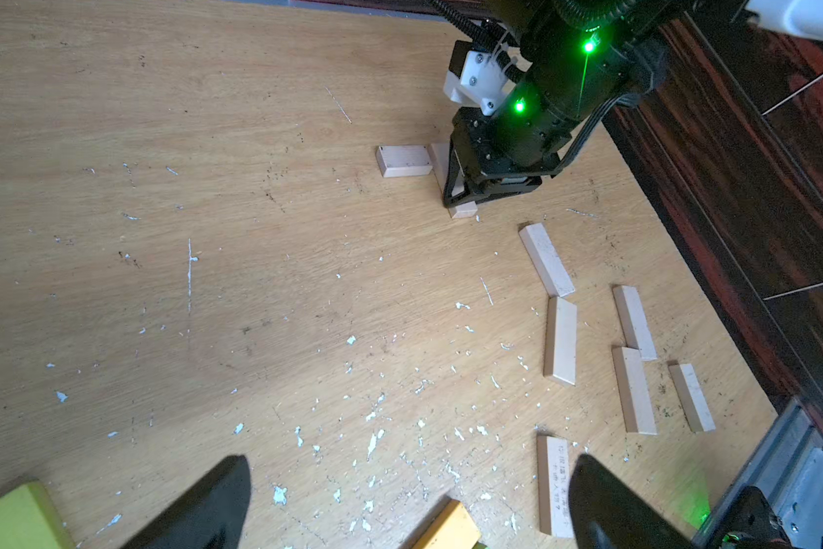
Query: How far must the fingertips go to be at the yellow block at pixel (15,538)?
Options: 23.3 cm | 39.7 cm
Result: 23.3 cm
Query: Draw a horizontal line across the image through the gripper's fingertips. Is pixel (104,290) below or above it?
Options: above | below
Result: above
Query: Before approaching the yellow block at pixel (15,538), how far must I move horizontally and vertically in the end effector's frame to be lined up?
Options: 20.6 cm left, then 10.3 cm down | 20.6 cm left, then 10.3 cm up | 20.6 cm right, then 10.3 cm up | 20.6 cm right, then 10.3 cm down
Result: 20.6 cm left, then 10.3 cm down
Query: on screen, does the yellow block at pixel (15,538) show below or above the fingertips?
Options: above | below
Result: below
